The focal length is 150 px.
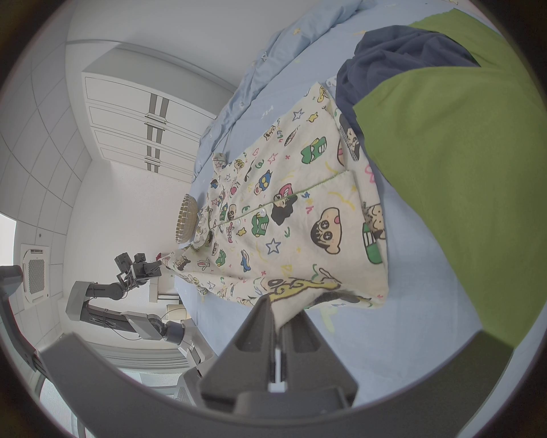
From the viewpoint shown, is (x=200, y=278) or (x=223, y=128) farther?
(x=223, y=128)

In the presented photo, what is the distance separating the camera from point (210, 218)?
1.515ft

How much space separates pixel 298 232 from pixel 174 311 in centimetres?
333.7

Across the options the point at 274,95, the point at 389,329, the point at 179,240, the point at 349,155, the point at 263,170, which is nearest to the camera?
the point at 389,329

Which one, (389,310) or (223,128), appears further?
(223,128)

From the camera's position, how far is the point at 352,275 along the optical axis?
12.2cm

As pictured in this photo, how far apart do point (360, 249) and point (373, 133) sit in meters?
0.105

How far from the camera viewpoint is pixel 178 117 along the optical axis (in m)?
1.090

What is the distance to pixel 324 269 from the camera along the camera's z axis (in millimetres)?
146

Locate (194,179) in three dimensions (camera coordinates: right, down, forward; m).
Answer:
(-0.703, -0.355, 1.191)

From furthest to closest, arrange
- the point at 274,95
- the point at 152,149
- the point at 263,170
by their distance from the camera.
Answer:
the point at 152,149 → the point at 274,95 → the point at 263,170

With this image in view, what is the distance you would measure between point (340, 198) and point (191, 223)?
0.685 meters

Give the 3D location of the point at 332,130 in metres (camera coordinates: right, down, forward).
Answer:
(0.078, -0.118, 0.170)

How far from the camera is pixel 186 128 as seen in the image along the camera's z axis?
4.043 feet

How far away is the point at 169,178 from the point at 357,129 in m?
2.777

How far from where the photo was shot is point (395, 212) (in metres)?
0.109

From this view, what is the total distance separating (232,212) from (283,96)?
0.331 m

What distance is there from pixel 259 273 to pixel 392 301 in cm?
17.3

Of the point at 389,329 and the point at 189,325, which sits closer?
the point at 389,329

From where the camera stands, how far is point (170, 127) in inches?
46.49

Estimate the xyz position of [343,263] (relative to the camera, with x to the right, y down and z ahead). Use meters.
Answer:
(0.068, 0.042, 0.132)

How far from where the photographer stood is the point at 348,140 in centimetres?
14.8

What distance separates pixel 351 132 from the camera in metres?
0.139
